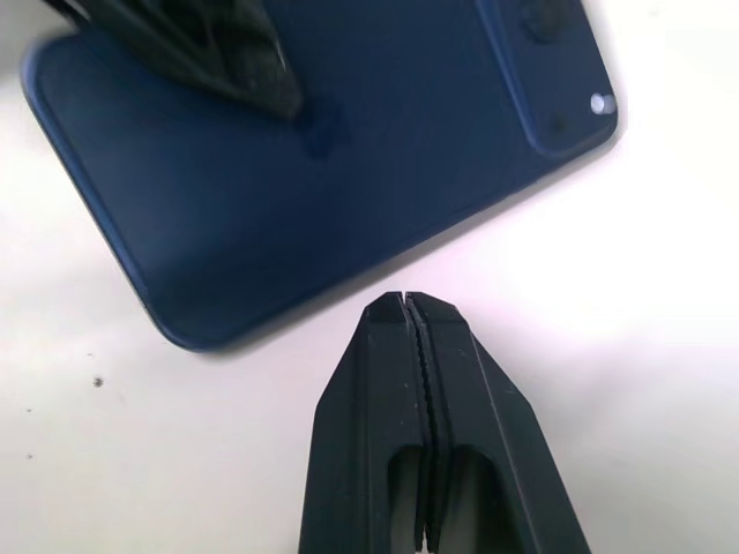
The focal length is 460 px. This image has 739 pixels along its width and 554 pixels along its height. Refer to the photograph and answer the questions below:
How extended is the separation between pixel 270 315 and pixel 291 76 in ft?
0.19

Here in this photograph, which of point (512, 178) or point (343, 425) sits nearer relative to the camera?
point (343, 425)

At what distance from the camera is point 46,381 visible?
0.347 ft

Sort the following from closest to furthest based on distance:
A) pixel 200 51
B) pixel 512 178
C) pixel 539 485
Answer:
1. pixel 539 485
2. pixel 200 51
3. pixel 512 178

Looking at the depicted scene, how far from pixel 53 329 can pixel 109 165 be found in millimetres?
41

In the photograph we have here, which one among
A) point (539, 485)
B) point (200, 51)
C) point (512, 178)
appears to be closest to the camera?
point (539, 485)

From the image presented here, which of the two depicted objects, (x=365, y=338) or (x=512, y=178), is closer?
(x=365, y=338)

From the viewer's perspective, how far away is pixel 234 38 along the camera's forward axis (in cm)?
9.9

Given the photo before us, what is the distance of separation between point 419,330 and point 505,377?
15 mm

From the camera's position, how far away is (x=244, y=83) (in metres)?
0.10

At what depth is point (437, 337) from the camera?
73 mm

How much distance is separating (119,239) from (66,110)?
3.1cm

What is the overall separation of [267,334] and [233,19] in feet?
0.23

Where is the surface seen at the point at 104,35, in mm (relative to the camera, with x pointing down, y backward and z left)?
(-55, -101, 58)

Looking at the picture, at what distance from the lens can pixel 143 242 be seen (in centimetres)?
10.6

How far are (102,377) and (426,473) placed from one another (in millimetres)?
84

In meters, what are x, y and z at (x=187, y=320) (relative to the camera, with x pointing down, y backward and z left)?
(0.010, -0.109, 0.042)

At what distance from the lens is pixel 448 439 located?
0.06 meters

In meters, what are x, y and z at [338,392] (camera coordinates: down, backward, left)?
(0.017, -0.067, 0.004)

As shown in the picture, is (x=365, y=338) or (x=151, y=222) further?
(x=151, y=222)

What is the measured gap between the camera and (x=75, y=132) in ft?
0.33

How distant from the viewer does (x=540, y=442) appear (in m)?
0.06

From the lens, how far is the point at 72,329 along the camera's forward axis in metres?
0.11
